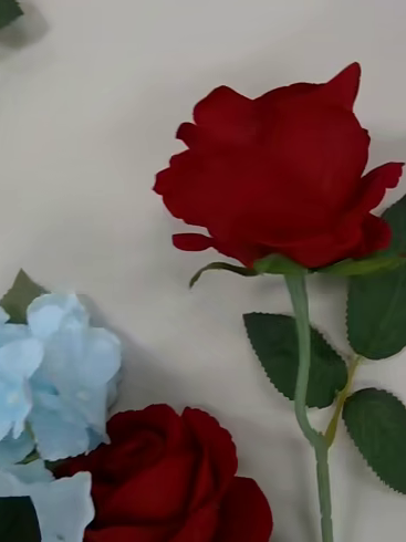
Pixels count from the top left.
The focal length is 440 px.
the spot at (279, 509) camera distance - 8.5 in
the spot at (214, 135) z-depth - 5.7 in
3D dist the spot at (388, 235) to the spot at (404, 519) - 5.4 in
